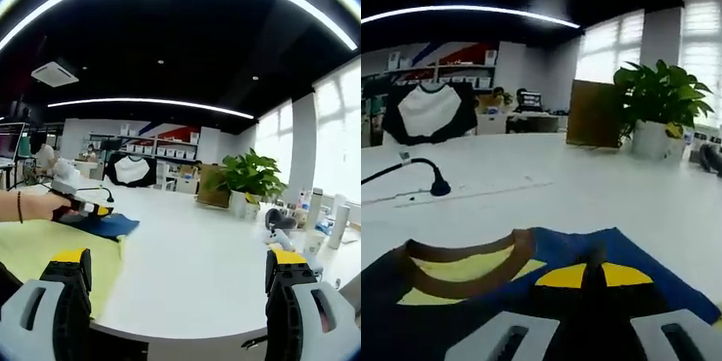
> Say whether the black-and-white shirt at pixel column 426, row 113 sits closer to the lens than the potted plant at pixel column 659, row 103 does.
No
> how far away is the black-and-white shirt at pixel column 426, row 113 from the white table at pixel column 667, row 205
Give it in inches. Use a full sentence.
The Euclidean distance from the white table at pixel column 667, row 205 to the black-and-white shirt at pixel column 426, row 113 measures 37.6 inches.
> Find the real distance, not the image one, between the brown collar at pixel column 463, row 278 and the point at column 575, row 145. Give it in inches. Use a full sentence.
A straight line from the brown collar at pixel column 463, row 278 to the point at column 575, row 145 would be 25.4 inches long.
